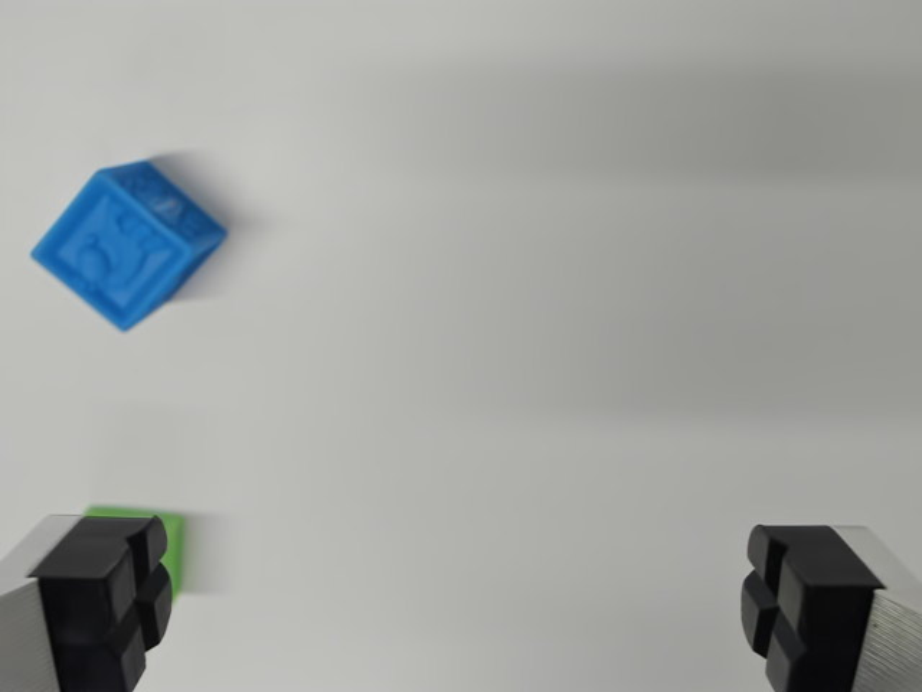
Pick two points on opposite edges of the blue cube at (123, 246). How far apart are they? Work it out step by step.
Real span ≈ 7.3 cm
Edge pixels: (80, 296), (177, 186)
Span in pixels = √((177 - 80)² + (296 - 186)²) = 147 px
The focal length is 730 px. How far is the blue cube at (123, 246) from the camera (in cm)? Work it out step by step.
Distance from the camera = focal length × real span / span in pixels = 730 × 7.3 / 147 = 36.3 cm
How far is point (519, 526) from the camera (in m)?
0.44
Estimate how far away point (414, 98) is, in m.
0.37
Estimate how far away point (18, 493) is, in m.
0.43
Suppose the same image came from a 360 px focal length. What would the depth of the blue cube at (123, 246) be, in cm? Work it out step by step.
Distance from the camera = focal length × real span / span in pixels = 360 × 7.3 / 147 = 17.9 cm
